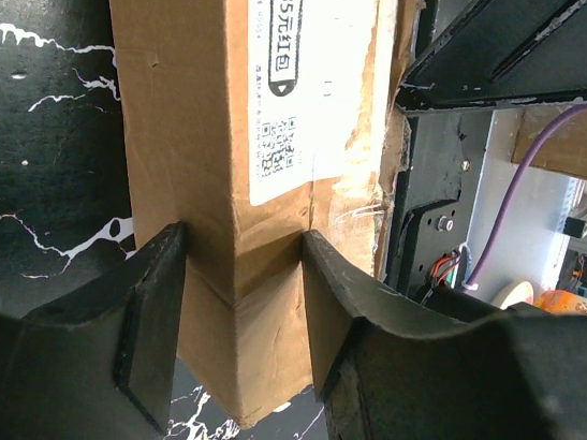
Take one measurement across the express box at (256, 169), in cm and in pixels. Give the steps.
Actual size ≈ 9.5 cm
Endpoints: (129, 180), (381, 160)
Apparent size = √((381 - 129)² + (180 - 160)²) = 253 px
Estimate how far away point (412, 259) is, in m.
0.336
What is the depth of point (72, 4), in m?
0.141
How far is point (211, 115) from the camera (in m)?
0.110
